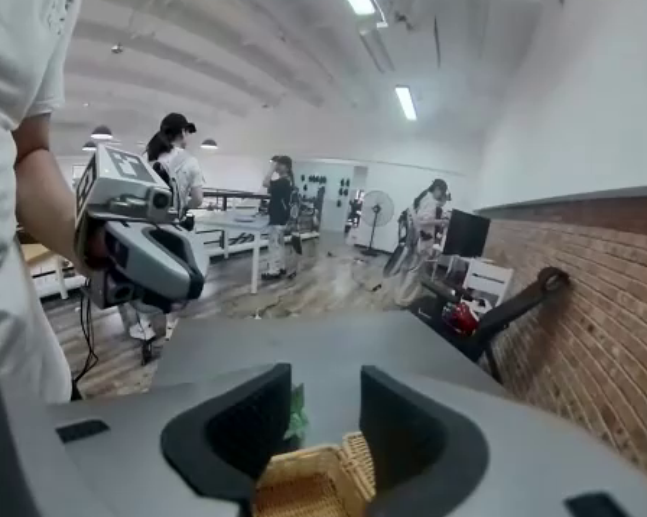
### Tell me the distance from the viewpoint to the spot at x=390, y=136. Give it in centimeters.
440.5 centimeters

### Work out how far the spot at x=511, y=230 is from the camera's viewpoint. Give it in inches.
74.6 inches

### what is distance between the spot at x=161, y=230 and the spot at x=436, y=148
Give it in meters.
5.183 meters

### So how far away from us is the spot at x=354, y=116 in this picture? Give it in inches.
180.9 inches

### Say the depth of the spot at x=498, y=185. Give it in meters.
2.228 meters

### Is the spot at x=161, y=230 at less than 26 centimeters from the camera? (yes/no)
Yes

